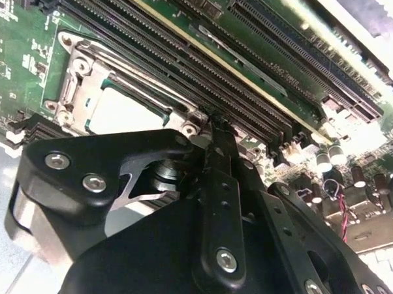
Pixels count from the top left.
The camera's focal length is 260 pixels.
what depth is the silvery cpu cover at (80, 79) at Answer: About 149 millimeters
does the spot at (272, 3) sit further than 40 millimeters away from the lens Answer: Yes
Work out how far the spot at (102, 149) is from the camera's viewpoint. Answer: About 84 millimeters
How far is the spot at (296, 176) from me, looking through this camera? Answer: About 175 millimeters
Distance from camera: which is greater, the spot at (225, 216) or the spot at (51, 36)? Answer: The spot at (51, 36)
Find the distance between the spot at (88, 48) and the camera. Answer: About 135 millimeters
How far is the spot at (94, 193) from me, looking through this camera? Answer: About 68 millimeters
